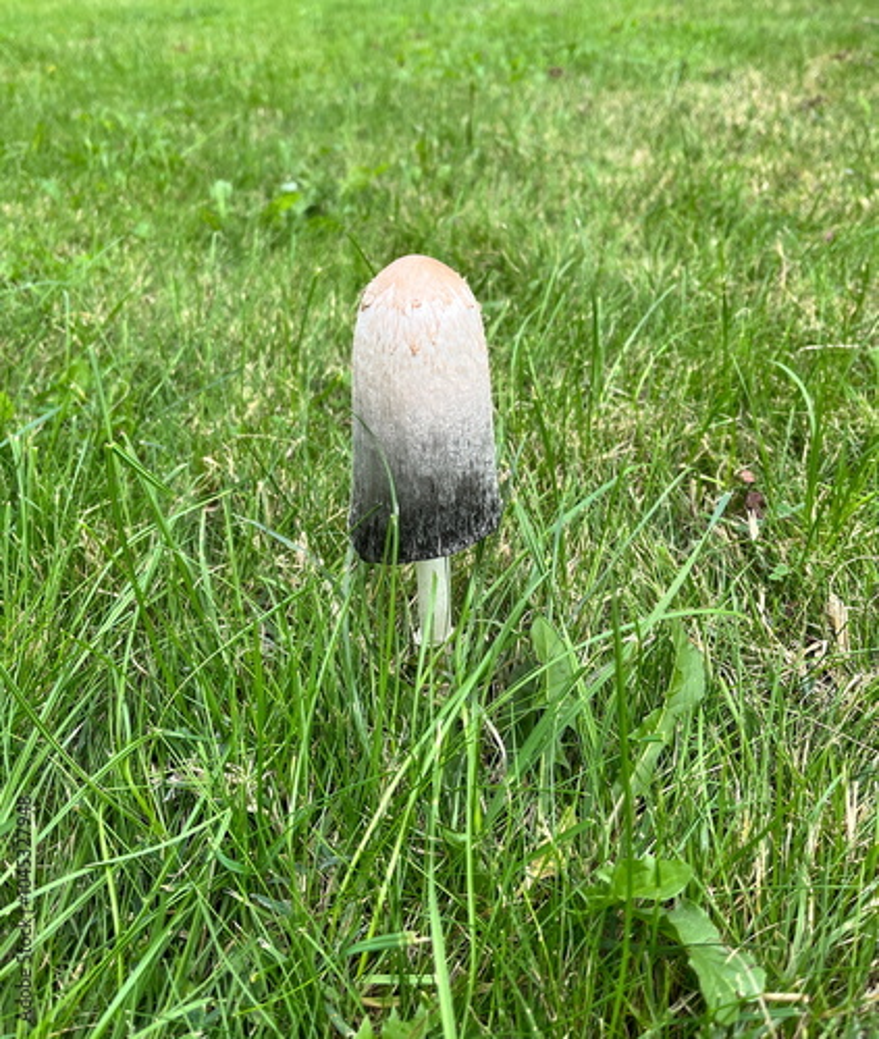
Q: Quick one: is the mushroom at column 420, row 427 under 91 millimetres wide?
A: yes
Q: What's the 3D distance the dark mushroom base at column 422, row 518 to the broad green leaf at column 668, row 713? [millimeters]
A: 107 millimetres
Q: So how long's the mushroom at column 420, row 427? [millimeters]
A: 131 millimetres
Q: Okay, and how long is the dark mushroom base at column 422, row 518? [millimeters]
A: 52 millimetres
